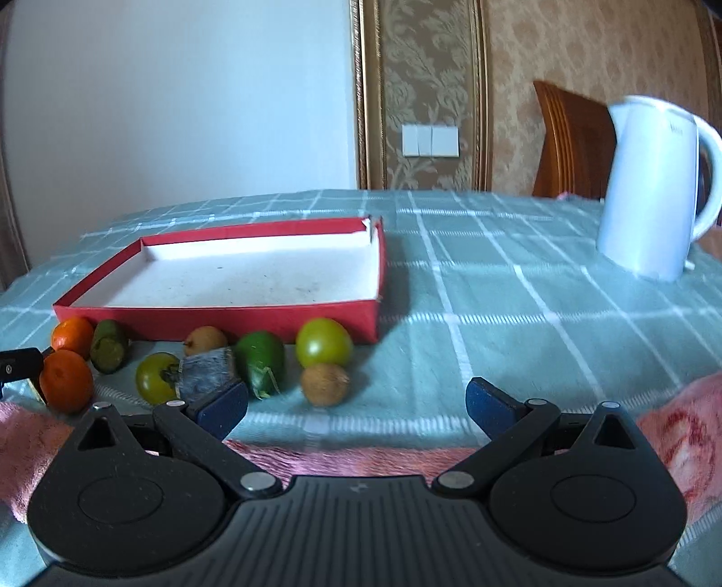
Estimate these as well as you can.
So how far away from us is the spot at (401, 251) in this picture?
37.4 cm
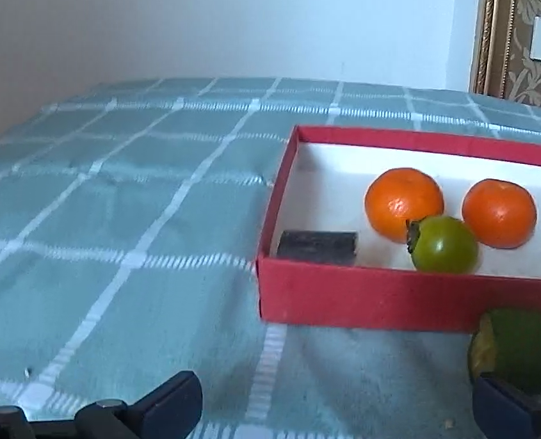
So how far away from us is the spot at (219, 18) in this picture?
81.5 cm
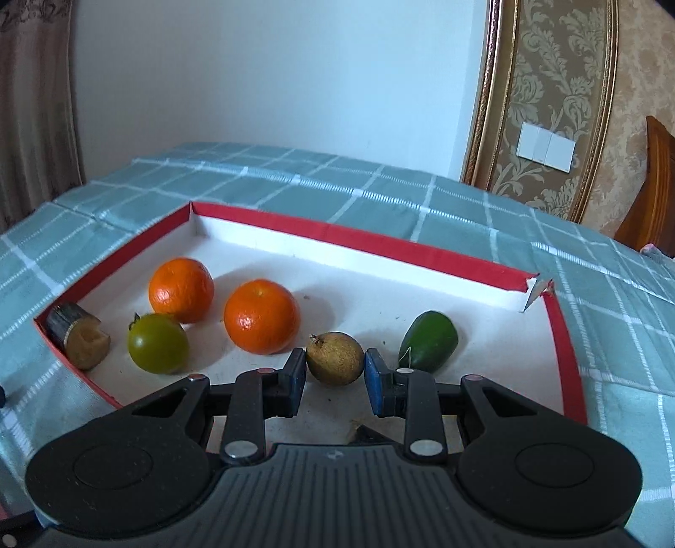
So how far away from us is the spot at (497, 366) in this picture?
17.9 cm
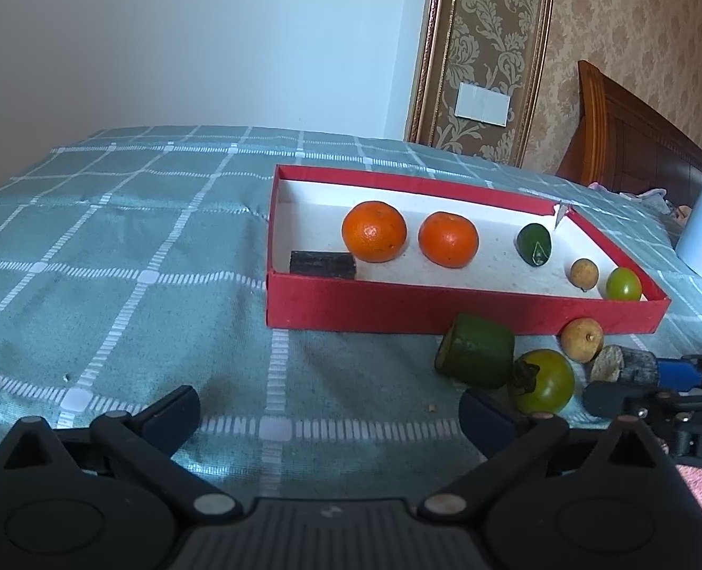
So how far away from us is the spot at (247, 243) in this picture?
27.1 cm
